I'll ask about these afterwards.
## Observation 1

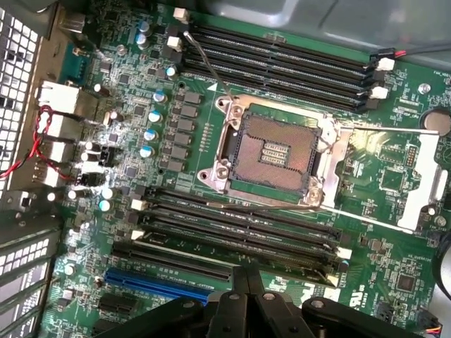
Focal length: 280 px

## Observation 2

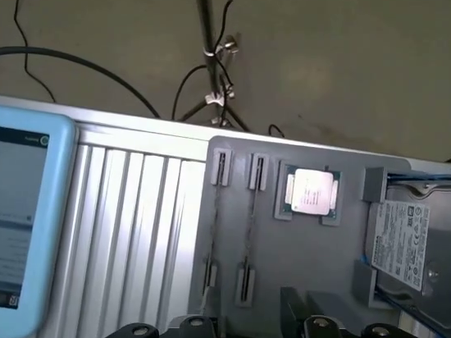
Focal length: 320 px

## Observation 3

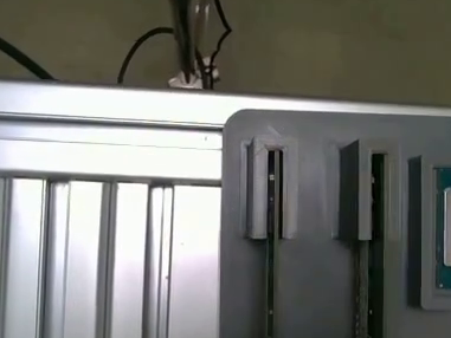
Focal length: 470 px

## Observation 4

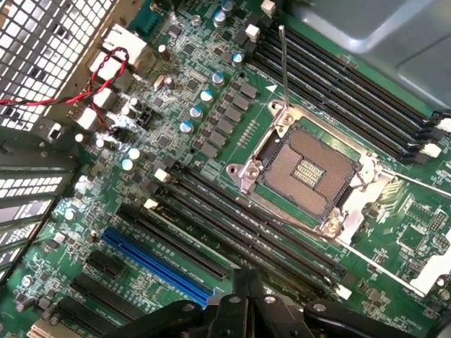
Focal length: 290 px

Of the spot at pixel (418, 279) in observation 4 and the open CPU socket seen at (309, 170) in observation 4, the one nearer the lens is the spot at pixel (418, 279) in observation 4.
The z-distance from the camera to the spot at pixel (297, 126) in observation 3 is 17.9 centimetres.
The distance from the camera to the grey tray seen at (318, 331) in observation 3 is 16.9 centimetres.
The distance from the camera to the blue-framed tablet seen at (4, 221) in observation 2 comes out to 29.9 centimetres.
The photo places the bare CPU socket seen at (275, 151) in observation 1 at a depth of 21.0 centimetres.
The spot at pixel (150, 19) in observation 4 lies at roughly 20.2 centimetres from the camera.
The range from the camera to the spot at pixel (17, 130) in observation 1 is 17.1 centimetres.
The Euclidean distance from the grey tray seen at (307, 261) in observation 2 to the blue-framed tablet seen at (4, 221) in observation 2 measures 29.4 centimetres.
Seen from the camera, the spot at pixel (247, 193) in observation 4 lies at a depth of 20.9 centimetres.
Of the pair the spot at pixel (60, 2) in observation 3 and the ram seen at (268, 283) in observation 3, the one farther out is the spot at pixel (60, 2) in observation 3.
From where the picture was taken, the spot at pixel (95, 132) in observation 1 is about 20.9 centimetres away.
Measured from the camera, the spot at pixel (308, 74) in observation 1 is 20.9 centimetres away.
